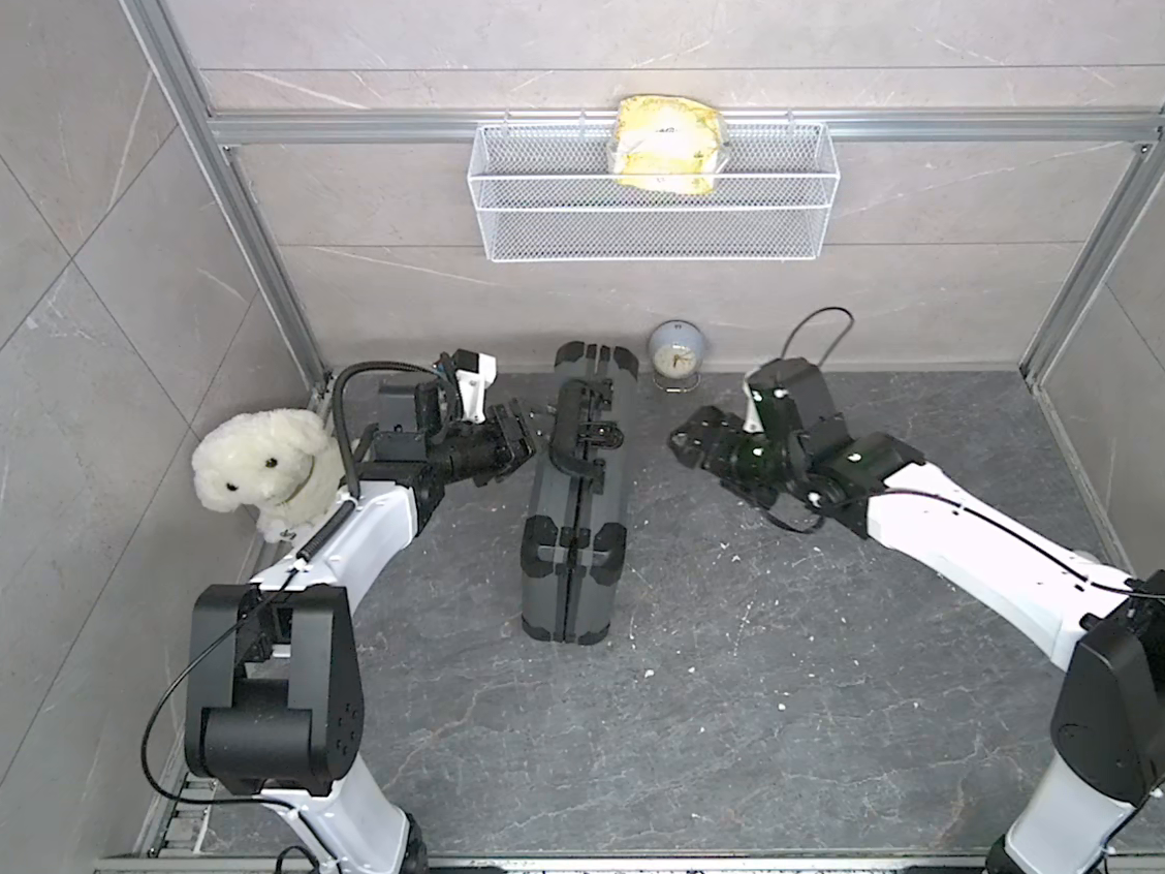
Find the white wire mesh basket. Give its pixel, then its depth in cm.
(535, 190), 91.8 cm
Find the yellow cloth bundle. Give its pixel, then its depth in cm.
(664, 142), 87.1 cm
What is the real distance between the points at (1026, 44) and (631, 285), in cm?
57.9
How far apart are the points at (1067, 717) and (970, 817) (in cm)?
40.4
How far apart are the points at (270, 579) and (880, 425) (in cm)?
91.3
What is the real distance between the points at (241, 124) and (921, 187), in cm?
88.2
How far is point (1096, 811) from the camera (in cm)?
53.9
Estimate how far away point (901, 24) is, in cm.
85.8
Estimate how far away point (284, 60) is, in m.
0.89
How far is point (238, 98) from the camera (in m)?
0.93
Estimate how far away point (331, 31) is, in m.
0.87
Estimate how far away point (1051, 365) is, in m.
1.25
